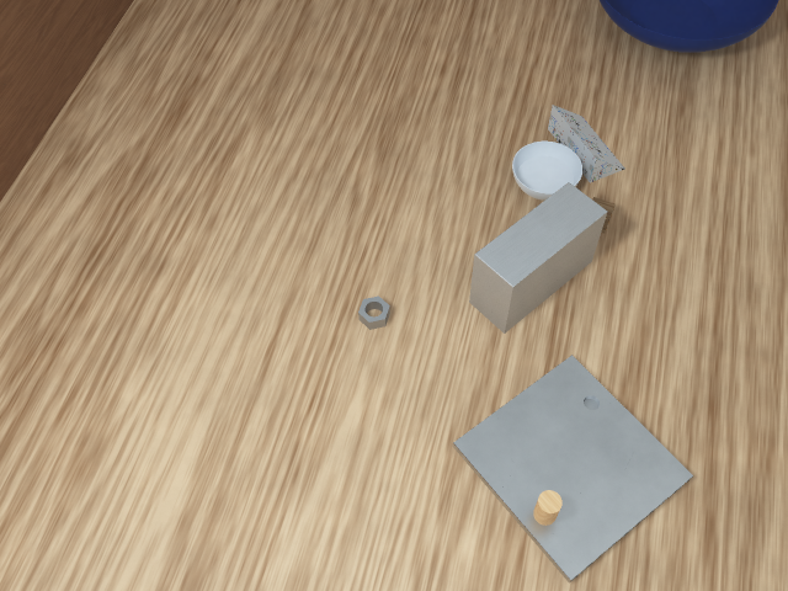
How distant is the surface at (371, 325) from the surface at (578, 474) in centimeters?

27.9 cm

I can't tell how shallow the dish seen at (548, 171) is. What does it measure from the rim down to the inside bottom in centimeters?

2.0 cm

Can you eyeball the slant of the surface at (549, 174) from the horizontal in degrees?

0°

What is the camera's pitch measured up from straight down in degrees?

33°

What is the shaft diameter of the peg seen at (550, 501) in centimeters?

2.3 cm

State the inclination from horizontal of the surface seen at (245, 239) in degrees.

0°

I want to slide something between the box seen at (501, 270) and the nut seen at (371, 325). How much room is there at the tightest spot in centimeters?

9.3 cm

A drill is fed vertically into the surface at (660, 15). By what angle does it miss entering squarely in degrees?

0°

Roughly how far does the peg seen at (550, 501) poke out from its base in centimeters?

3.7 cm

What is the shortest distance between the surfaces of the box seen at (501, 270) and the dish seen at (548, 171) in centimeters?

4.3 cm

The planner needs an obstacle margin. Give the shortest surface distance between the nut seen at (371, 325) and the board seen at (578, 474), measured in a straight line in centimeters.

16.0 cm

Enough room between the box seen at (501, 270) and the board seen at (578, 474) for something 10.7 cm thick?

no

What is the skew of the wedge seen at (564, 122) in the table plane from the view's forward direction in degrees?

23°

